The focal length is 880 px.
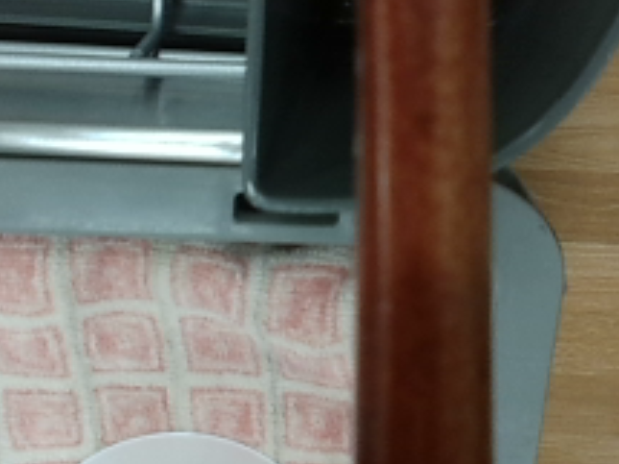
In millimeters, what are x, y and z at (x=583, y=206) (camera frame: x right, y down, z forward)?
(94, -9, 298)

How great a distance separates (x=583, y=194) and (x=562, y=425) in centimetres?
9.5

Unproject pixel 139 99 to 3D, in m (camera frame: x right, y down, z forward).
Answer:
(-0.035, -0.027, 0.182)

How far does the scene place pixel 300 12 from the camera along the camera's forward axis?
16.0 centimetres

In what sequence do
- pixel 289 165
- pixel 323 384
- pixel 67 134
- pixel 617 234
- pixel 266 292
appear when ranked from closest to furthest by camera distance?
pixel 289 165 < pixel 67 134 < pixel 266 292 < pixel 323 384 < pixel 617 234

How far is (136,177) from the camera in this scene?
0.549 feet

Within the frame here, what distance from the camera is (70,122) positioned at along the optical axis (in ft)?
0.542

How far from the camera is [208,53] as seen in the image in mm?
218

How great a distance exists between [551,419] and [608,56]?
0.243 metres

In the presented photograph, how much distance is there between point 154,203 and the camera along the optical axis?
0.556 ft

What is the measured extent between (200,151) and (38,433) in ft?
0.318

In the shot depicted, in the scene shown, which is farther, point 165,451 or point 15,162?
point 165,451

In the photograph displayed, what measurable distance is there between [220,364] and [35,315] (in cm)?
4.3

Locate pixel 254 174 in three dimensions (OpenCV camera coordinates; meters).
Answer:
(-0.008, -0.009, 0.130)

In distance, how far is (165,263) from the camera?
0.630 ft

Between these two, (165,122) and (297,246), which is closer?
(165,122)

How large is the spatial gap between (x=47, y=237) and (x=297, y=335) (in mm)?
58

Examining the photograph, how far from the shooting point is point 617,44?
0.386 ft

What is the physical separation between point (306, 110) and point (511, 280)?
0.054 meters

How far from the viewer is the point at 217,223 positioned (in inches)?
6.75

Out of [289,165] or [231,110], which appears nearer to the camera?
[289,165]

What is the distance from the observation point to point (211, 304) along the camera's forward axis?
19.6 centimetres

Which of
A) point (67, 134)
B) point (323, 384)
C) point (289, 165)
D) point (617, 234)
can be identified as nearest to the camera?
point (289, 165)
